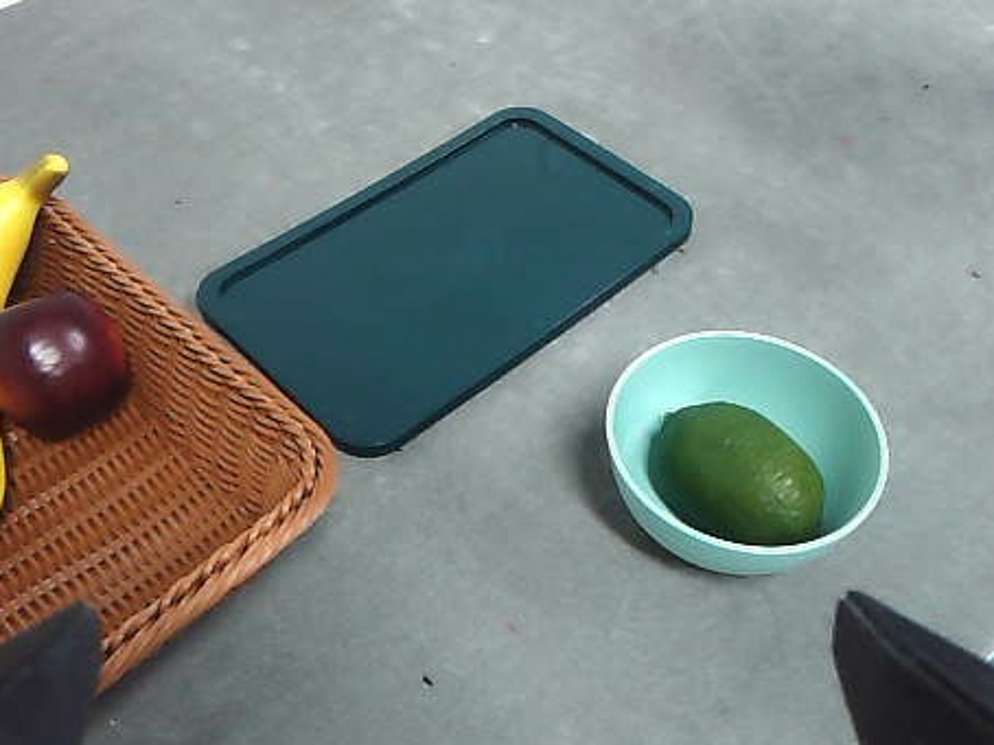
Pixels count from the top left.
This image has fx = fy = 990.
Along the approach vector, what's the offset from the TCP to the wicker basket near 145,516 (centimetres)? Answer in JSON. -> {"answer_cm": 29.9}
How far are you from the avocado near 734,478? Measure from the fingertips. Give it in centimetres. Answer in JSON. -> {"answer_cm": 33.8}
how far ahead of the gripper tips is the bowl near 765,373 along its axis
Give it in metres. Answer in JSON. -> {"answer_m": 0.347}
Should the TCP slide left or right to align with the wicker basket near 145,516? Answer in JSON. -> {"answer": "left"}
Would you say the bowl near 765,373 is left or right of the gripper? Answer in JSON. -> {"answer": "right"}
